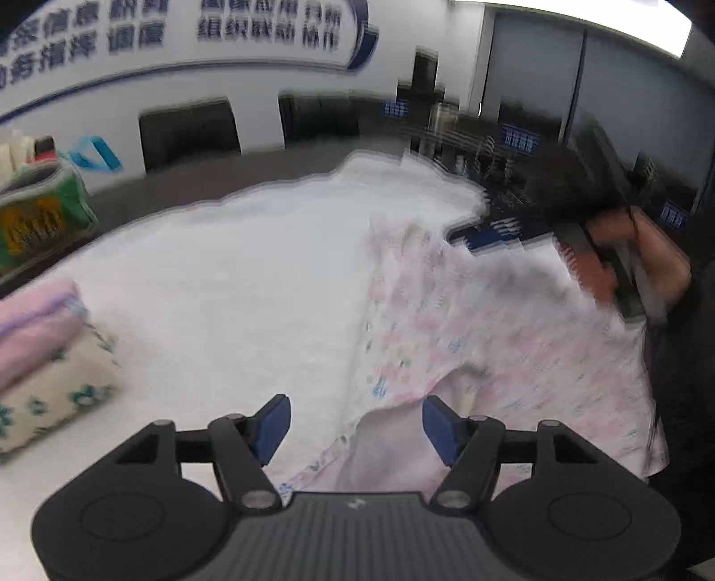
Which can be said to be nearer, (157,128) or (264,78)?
(157,128)

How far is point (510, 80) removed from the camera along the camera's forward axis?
3065 mm

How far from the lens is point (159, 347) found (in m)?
0.245

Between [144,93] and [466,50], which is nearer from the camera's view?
[144,93]

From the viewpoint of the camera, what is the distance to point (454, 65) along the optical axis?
3181 millimetres

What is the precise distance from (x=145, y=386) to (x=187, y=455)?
0.169 meters

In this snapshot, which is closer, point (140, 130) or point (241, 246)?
point (241, 246)

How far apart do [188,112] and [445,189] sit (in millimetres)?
1330

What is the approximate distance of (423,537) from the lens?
0.156ft

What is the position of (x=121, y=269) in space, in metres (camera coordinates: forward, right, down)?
(0.327, -0.286, -0.063)

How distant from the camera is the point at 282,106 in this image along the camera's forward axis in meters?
1.379

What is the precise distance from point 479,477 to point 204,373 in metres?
0.220

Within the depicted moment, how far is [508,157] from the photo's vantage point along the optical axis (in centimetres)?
81.7

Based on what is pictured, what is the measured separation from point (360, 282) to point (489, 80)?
4672mm

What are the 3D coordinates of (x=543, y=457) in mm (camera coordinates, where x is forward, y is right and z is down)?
(70, 49, 36)

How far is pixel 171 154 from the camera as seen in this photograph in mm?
1196

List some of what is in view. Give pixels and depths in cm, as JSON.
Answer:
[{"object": "white table cover", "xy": [233, 286], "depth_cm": 32.3}, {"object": "floral garment", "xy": [483, 340], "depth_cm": 29.4}]

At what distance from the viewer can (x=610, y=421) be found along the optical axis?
223 millimetres
